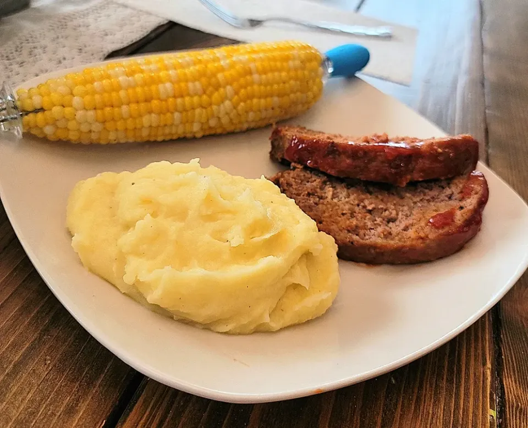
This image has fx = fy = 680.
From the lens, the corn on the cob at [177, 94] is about 37.4 cm away.
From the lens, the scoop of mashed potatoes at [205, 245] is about 30.0 cm away.
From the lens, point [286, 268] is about 29.9 cm away.
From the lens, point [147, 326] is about 28.3 cm away.
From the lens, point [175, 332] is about 28.4 cm away.
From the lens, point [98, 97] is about 35.3 cm away.
